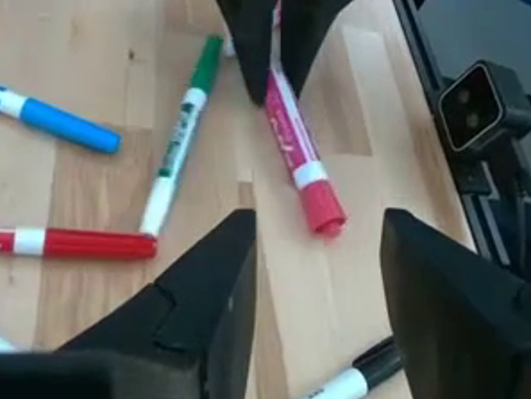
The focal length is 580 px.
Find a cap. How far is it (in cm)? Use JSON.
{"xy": [320, 197], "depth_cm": 29.1}
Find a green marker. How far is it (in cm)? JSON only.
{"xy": [161, 197], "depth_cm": 27.0}
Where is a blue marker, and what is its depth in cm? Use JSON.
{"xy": [45, 117], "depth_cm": 27.1}
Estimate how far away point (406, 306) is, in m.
0.092
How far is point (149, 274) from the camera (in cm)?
25.4
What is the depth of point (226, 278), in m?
0.076
